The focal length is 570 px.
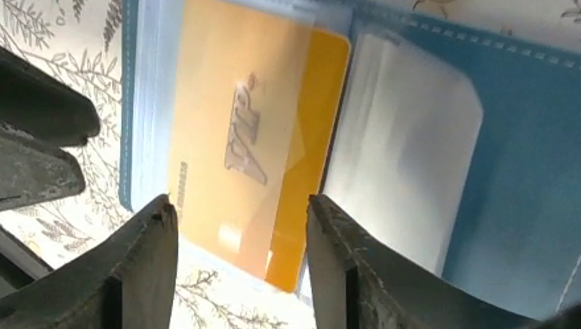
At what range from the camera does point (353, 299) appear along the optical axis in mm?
88

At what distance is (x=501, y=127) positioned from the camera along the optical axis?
146 millimetres

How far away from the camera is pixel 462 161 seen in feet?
0.496

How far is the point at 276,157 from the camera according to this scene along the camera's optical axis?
0.557 feet

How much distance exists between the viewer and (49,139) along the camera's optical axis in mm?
163

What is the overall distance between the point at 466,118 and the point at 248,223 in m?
0.074

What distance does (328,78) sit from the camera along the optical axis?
153mm

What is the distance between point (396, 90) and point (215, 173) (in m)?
0.064

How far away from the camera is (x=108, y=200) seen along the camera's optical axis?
0.787ft

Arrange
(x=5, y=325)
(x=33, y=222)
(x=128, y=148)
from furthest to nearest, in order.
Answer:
1. (x=33, y=222)
2. (x=128, y=148)
3. (x=5, y=325)

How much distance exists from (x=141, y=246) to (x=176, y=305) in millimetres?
146

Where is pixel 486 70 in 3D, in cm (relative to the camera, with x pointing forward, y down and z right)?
(14.4, -2.3, 4.8)

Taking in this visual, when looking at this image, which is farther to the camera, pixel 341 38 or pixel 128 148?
pixel 128 148

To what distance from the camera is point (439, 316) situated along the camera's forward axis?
0.075 m

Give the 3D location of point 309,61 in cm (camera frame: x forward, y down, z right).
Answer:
(15.3, -2.8, 0.5)

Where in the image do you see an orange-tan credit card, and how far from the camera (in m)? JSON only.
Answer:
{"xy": [240, 131], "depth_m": 0.172}

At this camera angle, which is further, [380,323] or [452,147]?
[452,147]

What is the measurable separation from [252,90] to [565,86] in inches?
3.14
